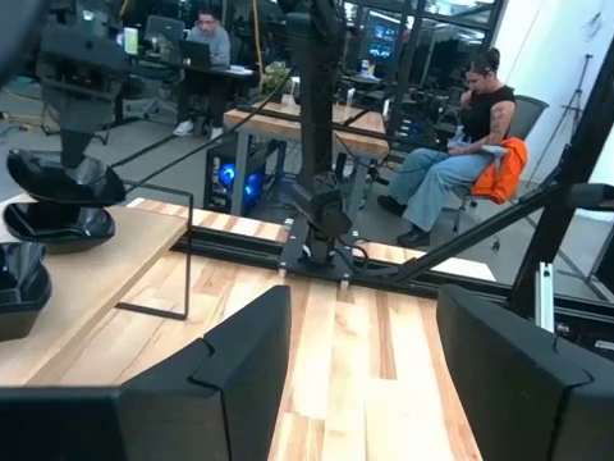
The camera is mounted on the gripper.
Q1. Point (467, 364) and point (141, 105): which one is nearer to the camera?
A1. Point (467, 364).

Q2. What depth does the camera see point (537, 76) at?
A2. Around 3.58 meters.

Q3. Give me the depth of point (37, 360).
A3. Around 0.28 meters.

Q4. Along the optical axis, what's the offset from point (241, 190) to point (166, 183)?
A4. Around 1.01 meters.

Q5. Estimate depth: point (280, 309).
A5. Around 0.09 meters.

